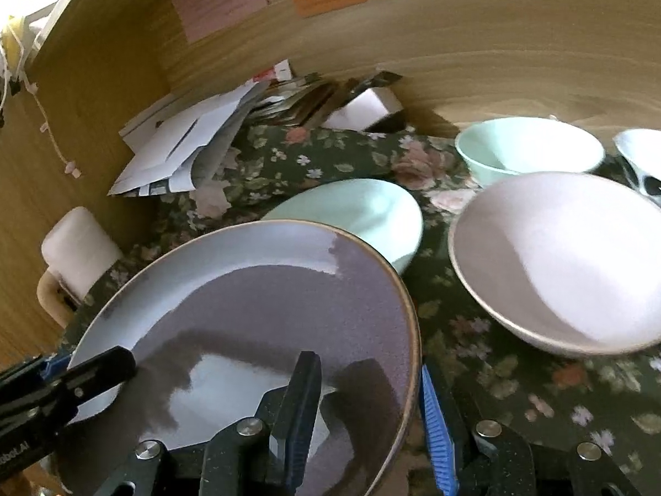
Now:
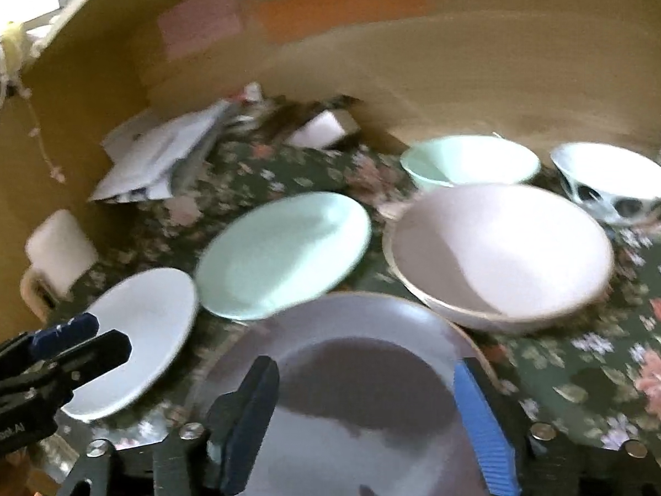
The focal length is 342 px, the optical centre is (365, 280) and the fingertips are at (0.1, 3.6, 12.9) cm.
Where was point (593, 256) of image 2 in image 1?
out of view
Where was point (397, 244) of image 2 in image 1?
[458, 241]
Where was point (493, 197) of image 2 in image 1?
[562, 189]
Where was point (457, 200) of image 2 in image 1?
[523, 192]
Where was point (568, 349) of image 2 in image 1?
[644, 370]
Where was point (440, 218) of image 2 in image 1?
[504, 212]
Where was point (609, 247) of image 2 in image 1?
out of view
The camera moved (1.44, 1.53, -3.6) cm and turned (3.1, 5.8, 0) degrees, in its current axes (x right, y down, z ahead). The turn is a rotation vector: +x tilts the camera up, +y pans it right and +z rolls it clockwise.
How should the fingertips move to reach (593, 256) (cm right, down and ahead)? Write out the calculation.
In image 1: out of view, so can't triangulate
Depth by eye ≈ 19.4 cm
Right of the camera ≈ 15.5 cm
Down from the camera ≈ -1.6 cm
Offset = (right, down, depth) - fingertips = (15.5, -1.6, 19.4) - (0.1, 3.6, 12.9) = (15.4, -5.2, 6.5) cm
Between the fingers? no
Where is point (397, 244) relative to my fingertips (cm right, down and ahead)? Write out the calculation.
In image 1: (458, 241)
Lens distortion: too large to triangulate
Depth by eye ≈ 23.6 cm
Right of the camera = (x - centre x) × depth / focal length = (397 - 365) × 23.6 / 342 = 2.2 cm
Down from the camera = (y - centre y) × depth / focal length = (244 - 280) × 23.6 / 342 = -2.5 cm
Offset = (right, down, depth) - fingertips = (2.2, -2.5, 23.6) - (0.1, 3.6, 12.9) = (2.1, -6.1, 10.7) cm
Between the fingers? no
